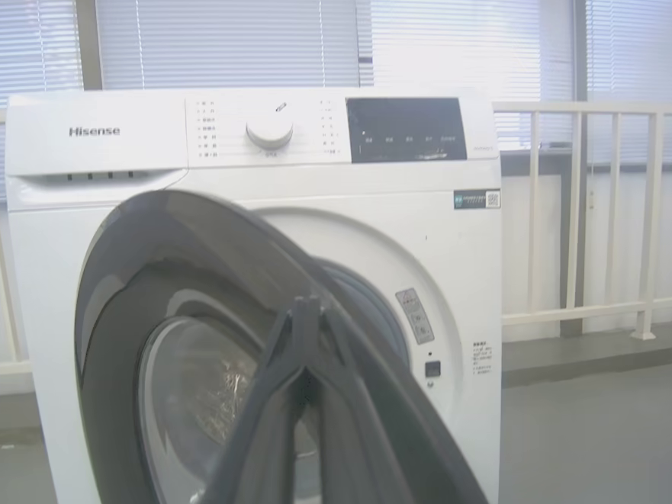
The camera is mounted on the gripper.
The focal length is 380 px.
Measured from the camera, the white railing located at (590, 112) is 134.2 cm away.
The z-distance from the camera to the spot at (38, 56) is 103.3 cm.
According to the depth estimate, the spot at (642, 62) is 142.6 cm from the camera.
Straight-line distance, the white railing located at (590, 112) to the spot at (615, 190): 31.3 cm.
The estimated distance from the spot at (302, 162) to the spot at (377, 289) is 18.6 cm.
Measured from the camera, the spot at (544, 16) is 132.5 cm away.
